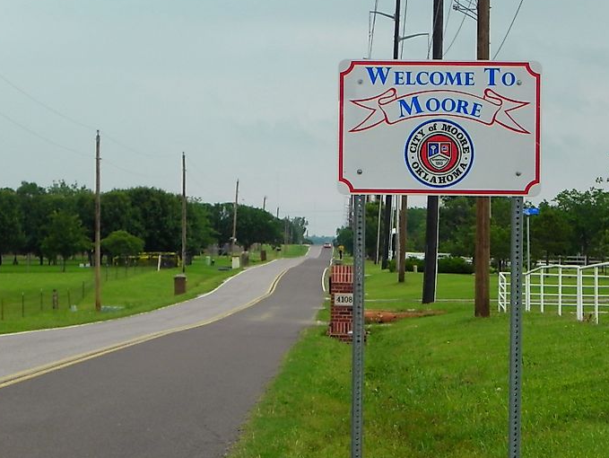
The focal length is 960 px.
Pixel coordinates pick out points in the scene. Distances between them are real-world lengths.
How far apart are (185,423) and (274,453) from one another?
1987 mm

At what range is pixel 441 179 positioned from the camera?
5160 millimetres

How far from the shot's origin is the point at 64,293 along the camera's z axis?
63.9 metres

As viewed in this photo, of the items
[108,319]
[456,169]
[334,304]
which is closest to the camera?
[456,169]

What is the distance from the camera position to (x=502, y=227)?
74.6m

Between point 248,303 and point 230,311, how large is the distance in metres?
6.24

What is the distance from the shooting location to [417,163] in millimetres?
5186

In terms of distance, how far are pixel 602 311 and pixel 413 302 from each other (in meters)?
13.0

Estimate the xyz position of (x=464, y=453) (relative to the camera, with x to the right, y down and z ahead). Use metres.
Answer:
(1.47, 2.07, 8.86)

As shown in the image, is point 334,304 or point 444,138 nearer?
point 444,138

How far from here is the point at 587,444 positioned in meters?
8.27

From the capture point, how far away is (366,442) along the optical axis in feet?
31.0

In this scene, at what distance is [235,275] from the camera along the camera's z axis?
73163 mm

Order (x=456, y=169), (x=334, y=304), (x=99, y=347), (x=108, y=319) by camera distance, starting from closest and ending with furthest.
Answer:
(x=456, y=169) < (x=99, y=347) < (x=334, y=304) < (x=108, y=319)

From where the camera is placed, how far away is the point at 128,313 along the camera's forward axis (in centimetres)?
3652

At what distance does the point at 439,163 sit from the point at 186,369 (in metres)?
11.2

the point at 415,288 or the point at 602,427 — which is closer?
the point at 602,427

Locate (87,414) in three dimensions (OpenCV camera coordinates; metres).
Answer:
(-2.44, 2.08, 10.70)

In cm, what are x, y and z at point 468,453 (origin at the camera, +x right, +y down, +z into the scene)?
(151, 206, 885)

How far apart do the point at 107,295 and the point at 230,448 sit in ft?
173

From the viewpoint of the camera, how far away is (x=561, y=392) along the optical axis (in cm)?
1059

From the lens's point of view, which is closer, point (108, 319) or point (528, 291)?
point (528, 291)

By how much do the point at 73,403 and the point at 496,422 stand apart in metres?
4.98
